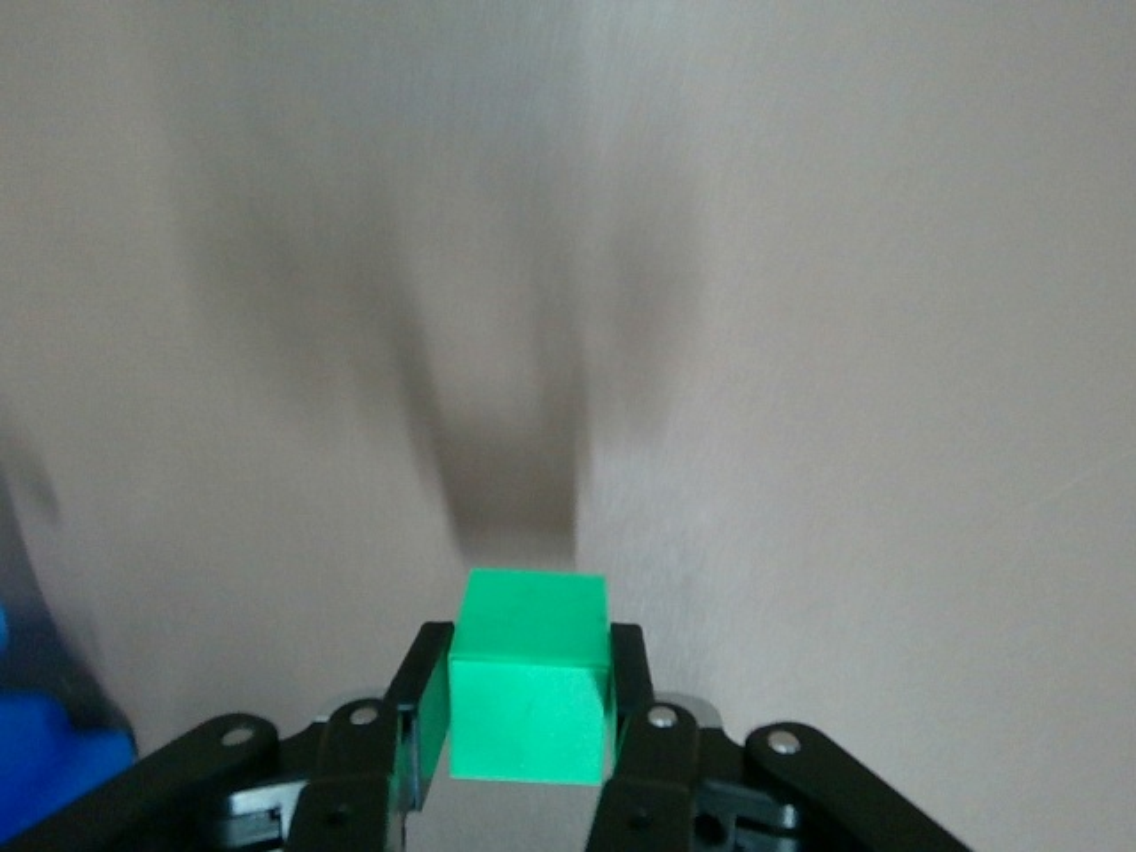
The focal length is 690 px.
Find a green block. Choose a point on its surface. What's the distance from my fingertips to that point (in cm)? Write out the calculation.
Where the fingertips would meet: pixel (530, 693), depth ~ 16.4 cm
Green block: pixel (526, 684), depth ~ 14.6 cm
Ahead = object depth - fingertip depth = 14.6 - 16.4 = -1.8 cm
Right of the fingertips ~ 0.0 cm
Down from the fingertips ~ -0.9 cm
Straight-line distance = sqrt(ahead**2 + right**2 + down**2) = sqrt((-1.8)**2 + 0.0**2 + (-0.9)**2) = 2.0 cm
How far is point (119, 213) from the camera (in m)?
0.189
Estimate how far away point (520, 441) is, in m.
0.206
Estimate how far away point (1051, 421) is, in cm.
20.3
